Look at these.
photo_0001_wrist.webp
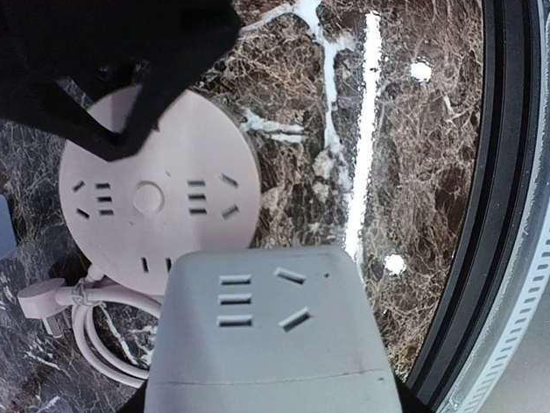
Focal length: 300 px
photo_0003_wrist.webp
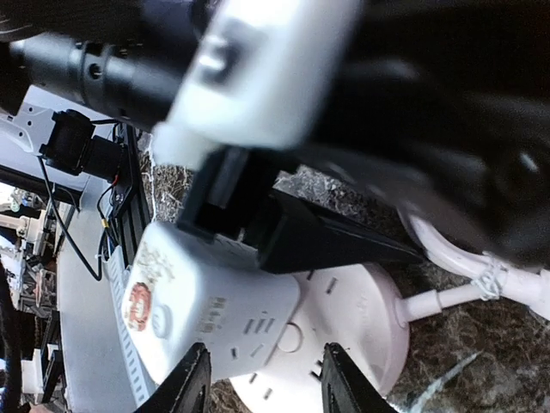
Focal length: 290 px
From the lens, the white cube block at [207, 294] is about ninety-five millimetres away.
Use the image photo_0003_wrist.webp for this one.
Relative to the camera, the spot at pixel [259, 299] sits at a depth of one hundred eleven millimetres.
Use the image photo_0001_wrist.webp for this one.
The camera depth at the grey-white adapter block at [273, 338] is sixty-two millimetres.
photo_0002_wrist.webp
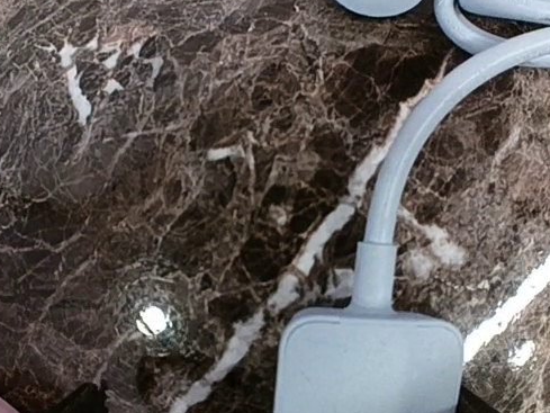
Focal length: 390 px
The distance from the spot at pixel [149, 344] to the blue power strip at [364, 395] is sixty-eight millimetres.
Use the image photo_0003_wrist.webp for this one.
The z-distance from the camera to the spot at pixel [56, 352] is five hundred one millimetres.
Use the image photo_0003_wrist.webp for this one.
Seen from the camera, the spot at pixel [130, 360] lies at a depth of two hundred eighty millimetres.
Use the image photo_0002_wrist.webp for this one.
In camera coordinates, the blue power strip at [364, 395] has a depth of seventy-eight millimetres.
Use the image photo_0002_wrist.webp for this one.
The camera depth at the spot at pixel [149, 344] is one hundred eleven millimetres.
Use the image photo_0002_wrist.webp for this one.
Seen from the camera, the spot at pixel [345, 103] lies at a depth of one hundred sixteen millimetres.
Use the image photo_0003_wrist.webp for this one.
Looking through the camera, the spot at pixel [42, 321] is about one thousand eight hundred forty-three millimetres away.
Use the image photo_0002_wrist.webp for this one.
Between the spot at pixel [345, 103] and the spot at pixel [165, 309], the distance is eighty-four millimetres.
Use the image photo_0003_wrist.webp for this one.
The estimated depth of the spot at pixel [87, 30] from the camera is sixty-seven millimetres.
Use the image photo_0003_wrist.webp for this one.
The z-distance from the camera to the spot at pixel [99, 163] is four hundred millimetres.
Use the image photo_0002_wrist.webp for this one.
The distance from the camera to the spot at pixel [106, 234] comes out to one hundred seventeen millimetres.
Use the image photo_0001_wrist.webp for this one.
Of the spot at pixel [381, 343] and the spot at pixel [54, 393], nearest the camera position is the spot at pixel [381, 343].
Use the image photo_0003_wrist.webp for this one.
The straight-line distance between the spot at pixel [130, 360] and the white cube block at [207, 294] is two hundred seventy millimetres.
